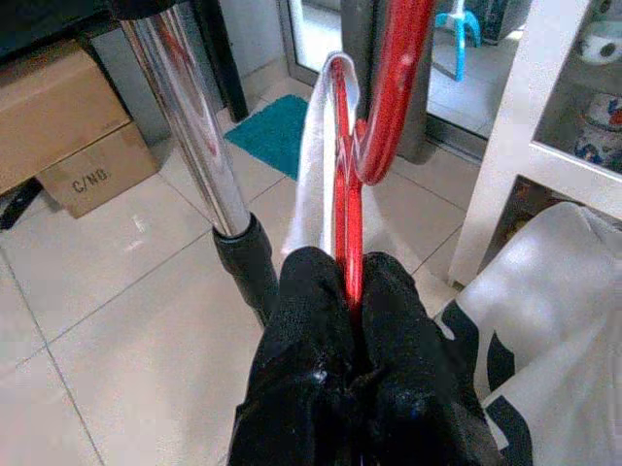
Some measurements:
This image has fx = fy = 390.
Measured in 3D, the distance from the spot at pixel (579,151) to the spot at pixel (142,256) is 992 mm.
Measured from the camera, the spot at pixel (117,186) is 1194 mm away.
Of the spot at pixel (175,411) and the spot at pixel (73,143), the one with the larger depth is the spot at pixel (73,143).
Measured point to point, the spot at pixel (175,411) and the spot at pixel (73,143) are 755 mm apart.
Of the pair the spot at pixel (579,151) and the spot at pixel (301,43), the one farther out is the spot at pixel (301,43).
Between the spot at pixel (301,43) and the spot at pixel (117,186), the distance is 769 mm.
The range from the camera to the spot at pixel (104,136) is 1098 mm.
